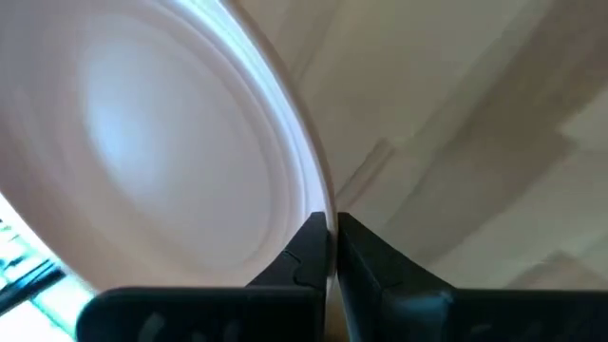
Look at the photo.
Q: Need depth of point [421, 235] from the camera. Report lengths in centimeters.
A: 17.2 cm
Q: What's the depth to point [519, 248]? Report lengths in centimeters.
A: 15.4 cm
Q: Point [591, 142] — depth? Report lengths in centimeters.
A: 12.6 cm
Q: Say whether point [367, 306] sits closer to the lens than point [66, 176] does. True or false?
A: True
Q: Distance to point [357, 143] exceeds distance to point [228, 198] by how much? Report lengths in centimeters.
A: 2.4 cm
